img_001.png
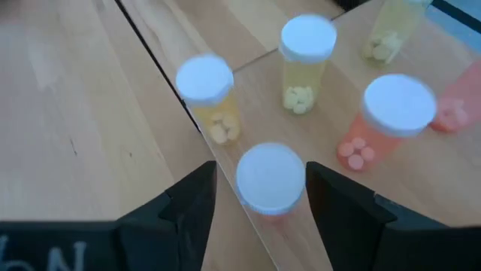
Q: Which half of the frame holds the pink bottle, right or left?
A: right
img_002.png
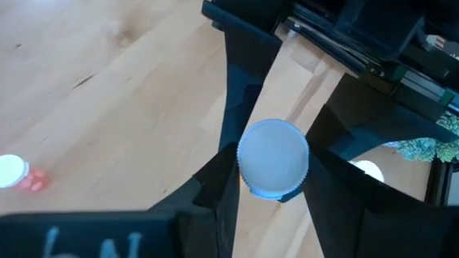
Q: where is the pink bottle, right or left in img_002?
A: left
